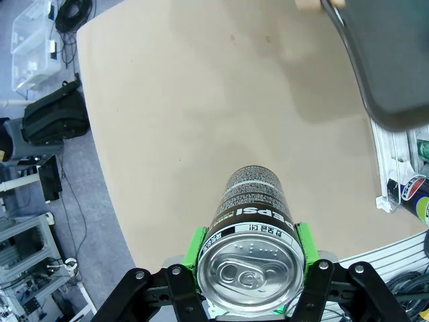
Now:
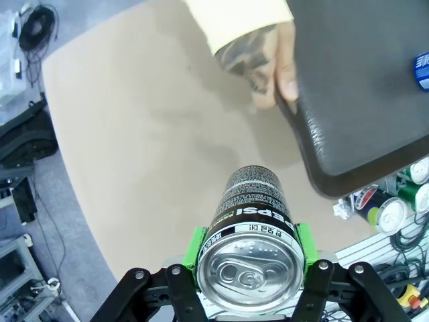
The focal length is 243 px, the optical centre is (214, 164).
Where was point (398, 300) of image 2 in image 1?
[422, 312]
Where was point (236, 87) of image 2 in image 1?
[281, 59]
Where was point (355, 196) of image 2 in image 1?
[402, 186]
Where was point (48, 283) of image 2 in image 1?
[65, 263]
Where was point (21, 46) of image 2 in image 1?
[57, 28]
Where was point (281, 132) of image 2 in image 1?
[328, 110]
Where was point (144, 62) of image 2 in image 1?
[185, 29]
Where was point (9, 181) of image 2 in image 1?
[36, 158]
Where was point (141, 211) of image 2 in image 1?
[169, 186]
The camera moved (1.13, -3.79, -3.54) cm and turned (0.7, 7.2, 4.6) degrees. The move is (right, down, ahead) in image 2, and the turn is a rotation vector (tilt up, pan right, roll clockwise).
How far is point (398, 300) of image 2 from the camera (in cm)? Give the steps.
Same point in image 1: (422, 312)
Lens distortion: too large to triangulate
Depth by eye: about 58.2 cm
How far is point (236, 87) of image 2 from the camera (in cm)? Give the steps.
Same point in image 1: (281, 59)
Lens distortion: too large to triangulate
Depth by eye: about 40.0 cm
